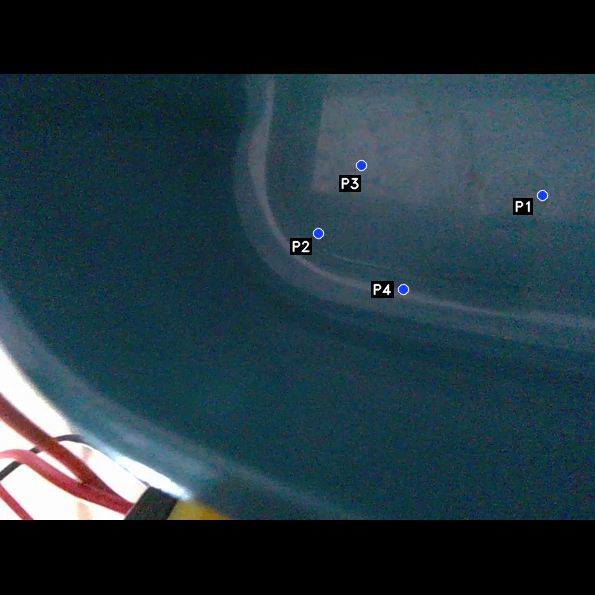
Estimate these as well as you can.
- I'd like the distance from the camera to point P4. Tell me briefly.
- About 3.4 in from the camera.
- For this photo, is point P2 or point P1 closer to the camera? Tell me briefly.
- Point P1 is nearer.
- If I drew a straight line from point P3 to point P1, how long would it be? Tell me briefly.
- 1.6 in
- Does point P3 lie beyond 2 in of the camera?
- Yes.
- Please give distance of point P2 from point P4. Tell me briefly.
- Around 1.0 in.
